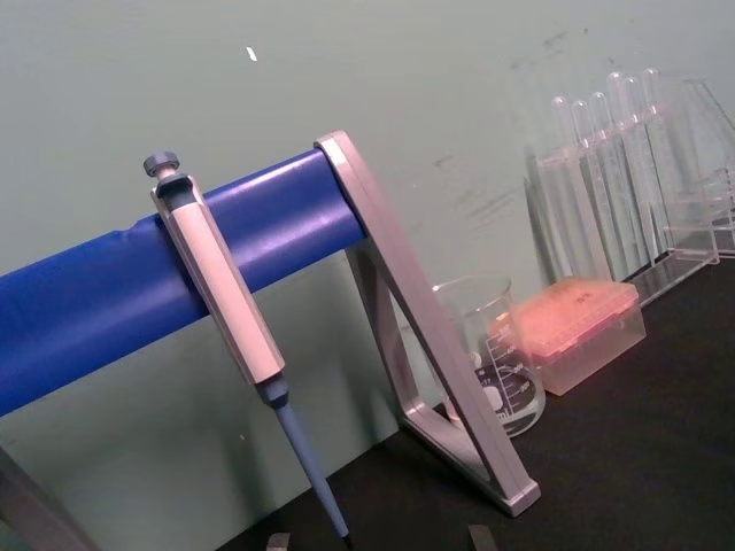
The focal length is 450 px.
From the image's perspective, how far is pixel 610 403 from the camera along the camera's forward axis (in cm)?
40.0

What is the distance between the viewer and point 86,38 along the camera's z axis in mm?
365

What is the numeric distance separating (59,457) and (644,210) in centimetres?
68.9

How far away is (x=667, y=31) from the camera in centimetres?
60.3

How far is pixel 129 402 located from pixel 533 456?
0.343 meters

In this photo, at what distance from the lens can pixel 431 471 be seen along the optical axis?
0.404 m

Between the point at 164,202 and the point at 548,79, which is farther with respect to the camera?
the point at 548,79

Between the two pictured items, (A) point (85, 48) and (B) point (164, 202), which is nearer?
(B) point (164, 202)

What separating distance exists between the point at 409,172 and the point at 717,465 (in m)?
0.355

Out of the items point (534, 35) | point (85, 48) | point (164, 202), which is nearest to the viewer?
point (164, 202)

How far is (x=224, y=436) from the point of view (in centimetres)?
41.8

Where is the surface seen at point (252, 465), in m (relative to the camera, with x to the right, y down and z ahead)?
(-0.112, 0.188, 0.430)

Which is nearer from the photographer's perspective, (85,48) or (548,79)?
(85,48)

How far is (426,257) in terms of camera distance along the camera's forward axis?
0.495 m

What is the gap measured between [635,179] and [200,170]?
0.523m

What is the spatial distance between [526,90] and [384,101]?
18.4 centimetres

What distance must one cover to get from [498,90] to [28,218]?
0.477m

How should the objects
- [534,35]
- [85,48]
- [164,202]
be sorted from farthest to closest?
1. [534,35]
2. [85,48]
3. [164,202]

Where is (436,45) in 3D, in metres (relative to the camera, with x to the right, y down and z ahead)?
(0.072, -0.237, 0.477)

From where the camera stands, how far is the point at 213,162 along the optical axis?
0.409 meters

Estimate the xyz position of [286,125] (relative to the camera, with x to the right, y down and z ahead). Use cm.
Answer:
(-7.9, -13.6, 43.0)

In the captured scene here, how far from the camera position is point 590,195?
1.840 feet

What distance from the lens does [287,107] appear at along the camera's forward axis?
42.9cm
